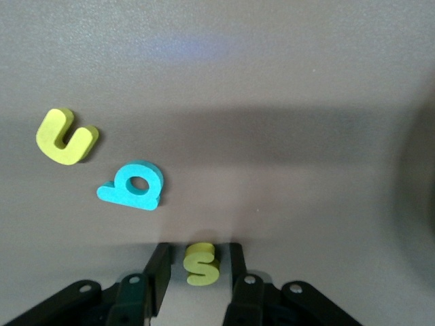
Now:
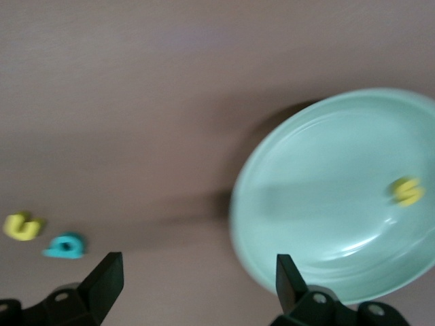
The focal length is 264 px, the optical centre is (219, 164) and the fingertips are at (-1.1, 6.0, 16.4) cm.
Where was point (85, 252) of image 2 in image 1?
[162, 202]
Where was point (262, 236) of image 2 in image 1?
out of view
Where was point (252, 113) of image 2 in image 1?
out of view
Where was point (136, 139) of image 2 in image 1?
out of view
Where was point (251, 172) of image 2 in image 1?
out of view
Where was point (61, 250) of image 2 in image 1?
[130, 191]
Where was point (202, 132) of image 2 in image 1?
out of view
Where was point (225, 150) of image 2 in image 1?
out of view
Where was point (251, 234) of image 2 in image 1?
out of view
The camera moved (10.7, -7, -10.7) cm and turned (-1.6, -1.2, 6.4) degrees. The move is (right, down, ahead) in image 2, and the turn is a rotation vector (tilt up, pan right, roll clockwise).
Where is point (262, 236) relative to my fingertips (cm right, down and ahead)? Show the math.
Match in image 1: out of view, so can't triangulate
Estimated depth ≈ 24.4 cm
Right of the camera = (x − centre x) × depth ÷ focal length = (262 − 219) × 24.4 ÷ 264 = 4.0 cm
Down from the camera = (y − centre y) × depth ÷ focal length = (236 − 164) × 24.4 ÷ 264 = 6.7 cm
Offset = (right, down, depth) − fingertips = (4.0, 6.7, 24.4) − (-1.1, 6.0, 16.4) = (5.1, 0.7, 8.0) cm
Would the fingertips close on that exact spot? no
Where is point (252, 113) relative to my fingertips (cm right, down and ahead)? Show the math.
Match in image 1: out of view, so can't triangulate
Estimated depth ≈ 21.3 cm
Right of the camera = (x − centre x) × depth ÷ focal length = (252 − 219) × 21.3 ÷ 264 = 2.7 cm
Down from the camera = (y − centre y) × depth ÷ focal length = (113 − 164) × 21.3 ÷ 264 = -4.1 cm
Offset = (right, down, depth) − fingertips = (2.7, -4.1, 21.3) − (-1.1, 6.0, 16.4) = (3.8, -10.1, 4.9) cm
Would the fingertips close on that exact spot? no
